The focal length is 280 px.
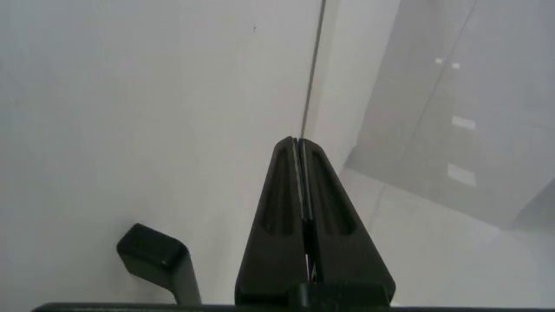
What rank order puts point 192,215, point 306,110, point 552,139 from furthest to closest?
point 552,139 → point 306,110 → point 192,215

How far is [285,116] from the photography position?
38.4 cm

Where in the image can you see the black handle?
(156, 251)

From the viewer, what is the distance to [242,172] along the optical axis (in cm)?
31.7

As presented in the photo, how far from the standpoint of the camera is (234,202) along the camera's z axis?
32.5cm

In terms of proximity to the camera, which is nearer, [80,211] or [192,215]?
[80,211]

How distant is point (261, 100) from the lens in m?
0.300

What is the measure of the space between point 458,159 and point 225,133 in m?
0.829

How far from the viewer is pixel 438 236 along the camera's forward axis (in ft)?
3.173

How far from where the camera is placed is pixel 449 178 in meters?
0.875

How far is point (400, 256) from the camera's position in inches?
35.13

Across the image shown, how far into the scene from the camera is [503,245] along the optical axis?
0.922 m

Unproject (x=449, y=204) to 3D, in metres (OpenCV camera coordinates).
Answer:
(0.565, 0.158, 0.914)

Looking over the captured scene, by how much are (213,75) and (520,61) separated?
2.594 ft

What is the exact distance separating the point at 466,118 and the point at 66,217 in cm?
90.6

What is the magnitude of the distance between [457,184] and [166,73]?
0.951 m

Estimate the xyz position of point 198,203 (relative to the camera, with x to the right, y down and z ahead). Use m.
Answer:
(-0.068, 0.042, 0.252)

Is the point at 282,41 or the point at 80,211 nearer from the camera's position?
the point at 80,211
